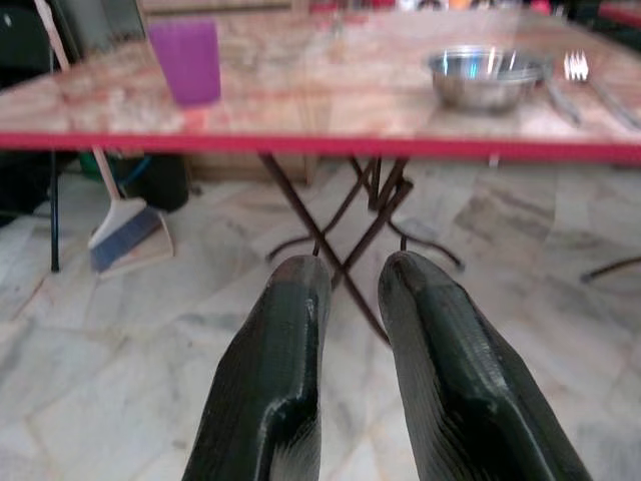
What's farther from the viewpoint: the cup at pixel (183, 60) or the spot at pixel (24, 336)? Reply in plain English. The spot at pixel (24, 336) is deeper.
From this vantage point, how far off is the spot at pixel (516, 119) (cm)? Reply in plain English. Looks like 39.6 cm.
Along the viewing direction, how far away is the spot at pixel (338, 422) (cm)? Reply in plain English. It's about 91.9 cm away.
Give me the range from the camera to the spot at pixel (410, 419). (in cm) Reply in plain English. Roughly 7.6 cm.
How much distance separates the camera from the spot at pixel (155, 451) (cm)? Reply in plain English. Estimated at 87.6 cm.
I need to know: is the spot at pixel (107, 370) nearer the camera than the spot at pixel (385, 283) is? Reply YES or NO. NO
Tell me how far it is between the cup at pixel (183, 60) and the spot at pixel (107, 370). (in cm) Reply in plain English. Straight line: 90.4 cm.
